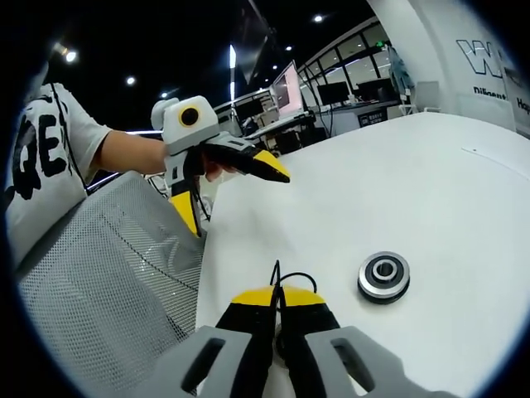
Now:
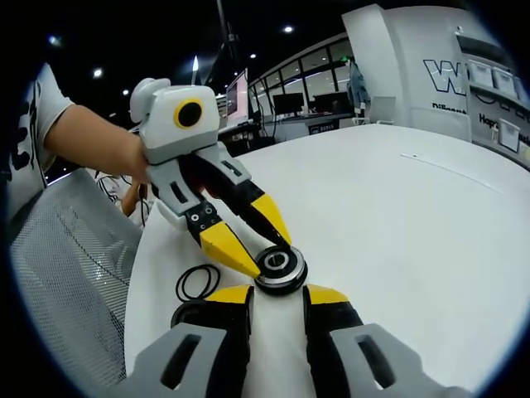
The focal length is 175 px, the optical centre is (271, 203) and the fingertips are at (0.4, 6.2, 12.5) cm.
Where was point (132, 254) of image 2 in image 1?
[185, 248]
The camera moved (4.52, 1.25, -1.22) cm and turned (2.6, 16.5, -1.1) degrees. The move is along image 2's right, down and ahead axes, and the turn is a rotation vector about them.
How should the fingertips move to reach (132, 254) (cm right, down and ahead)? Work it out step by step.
In image 1: (185, 248)
Lens distortion: too large to triangulate
Depth ≈ 21.5 cm
Right of the camera ≈ -23.1 cm
Down from the camera ≈ 8.4 cm
Offset = (right, down, depth) - fingertips = (-23.1, 8.4, 21.5) - (0.4, 6.2, 12.5) = (-23.5, 2.2, 9.0) cm
Between the fingers? no
